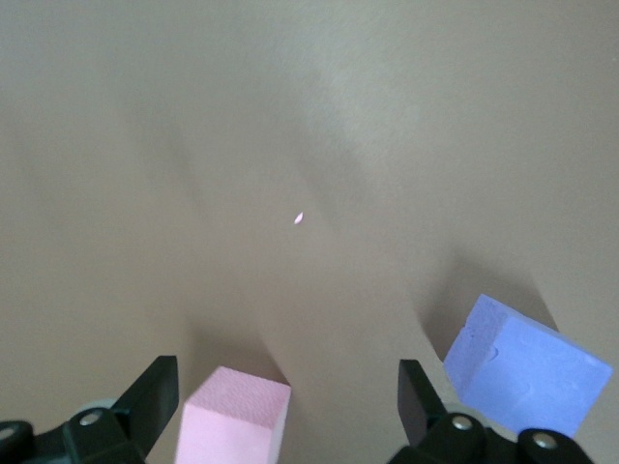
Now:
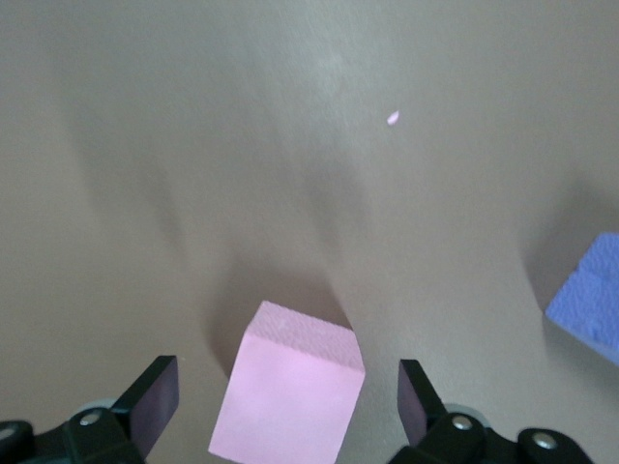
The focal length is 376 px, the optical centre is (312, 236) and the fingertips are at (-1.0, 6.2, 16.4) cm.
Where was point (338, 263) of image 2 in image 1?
[271, 329]
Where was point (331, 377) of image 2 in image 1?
[247, 433]
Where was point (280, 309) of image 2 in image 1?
[230, 373]
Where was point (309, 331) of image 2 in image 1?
[244, 392]
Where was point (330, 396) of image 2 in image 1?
[249, 447]
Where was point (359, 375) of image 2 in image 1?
[268, 431]
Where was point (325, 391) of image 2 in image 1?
[245, 444]
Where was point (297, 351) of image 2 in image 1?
[222, 415]
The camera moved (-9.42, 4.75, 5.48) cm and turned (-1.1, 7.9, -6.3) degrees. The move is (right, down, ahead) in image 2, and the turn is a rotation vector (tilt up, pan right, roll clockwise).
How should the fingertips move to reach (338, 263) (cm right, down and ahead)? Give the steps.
Same point in image 1: (271, 329)
Lens distortion: small
Corrected for the turn = (271, 329) rotated by (1.1, -7.9, 6.3) degrees = (208, 316)
Disparity in x = 208 - 338 = -130 px
Pixels from centre = 208 - 312 = -104 px
Depth = (focal length * move right - pixels from centre * move ahead) / disparity = (376 * (-9.42) - (-104) * 5.48) / (-130) = (-3541.92 - (-569.92)) / (-130) = -2972 / (-130) = 22.9 cm
Right of the camera = (x - centre x) * depth / focal length = (338 - 312) * 22.9 / 376 = 1.6 cm
Down from the camera = (y - centre y) * depth / focal length = (263 - 236) * 22.9 / 376 = 1.6 cm
Offset = (right, down, depth) - fingertips = (1.6, 1.6, 22.9) - (-1.0, 6.2, 16.4) = (2.6, -4.6, 6.5) cm
Between the fingers? no
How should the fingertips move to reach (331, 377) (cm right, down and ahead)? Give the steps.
Same point in image 1: (247, 433)
Lens distortion: small
Corrected for the turn = (247, 433) rotated by (1.1, -7.9, 6.3) degrees = (171, 420)
Disparity in x = 171 - 331 = -160 px
Pixels from centre = 171 - 312 = -141 px
Depth = (focal length * move right - pixels from centre * move ahead) / disparity = (376 * (-9.42) - (-141) * 5.48) / (-160) = (-3541.92 - (-772.68)) / (-160) = -2769.24 / (-160) = 17.3 cm
Right of the camera = (x - centre x) * depth / focal length = (331 - 312) * 17.3 / 376 = 0.9 cm
Down from the camera = (y - centre y) * depth / focal length = (377 - 236) * 17.3 / 376 = 6.5 cm
Offset = (right, down, depth) - fingertips = (0.9, 6.5, 17.3) - (-1.0, 6.2, 16.4) = (1.9, 0.3, 0.9) cm
Between the fingers? maybe
